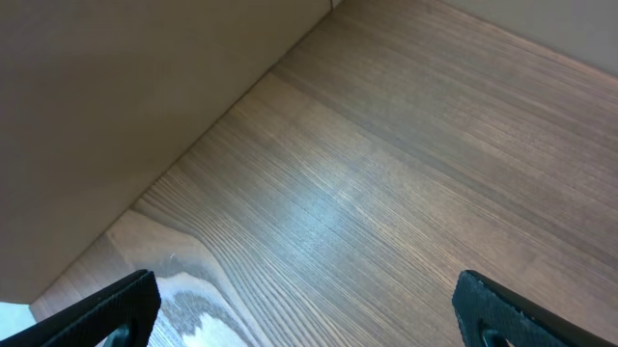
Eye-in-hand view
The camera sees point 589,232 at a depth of 367 millimetres.
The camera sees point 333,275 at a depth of 401 millimetres.
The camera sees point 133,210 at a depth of 491 millimetres.
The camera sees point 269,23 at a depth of 494 millimetres.
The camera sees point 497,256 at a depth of 375 millimetres.
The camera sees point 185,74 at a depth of 433 millimetres.
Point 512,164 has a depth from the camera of 414 millimetres.
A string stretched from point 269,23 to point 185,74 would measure 160 millimetres.
